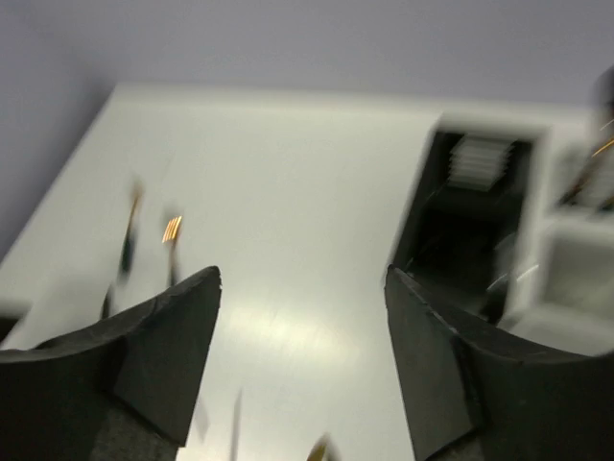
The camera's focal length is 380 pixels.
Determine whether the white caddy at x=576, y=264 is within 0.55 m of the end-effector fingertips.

Yes

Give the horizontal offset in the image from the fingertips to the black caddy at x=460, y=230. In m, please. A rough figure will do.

Right: 0.16 m

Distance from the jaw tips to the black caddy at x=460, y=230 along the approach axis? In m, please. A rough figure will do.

0.18 m

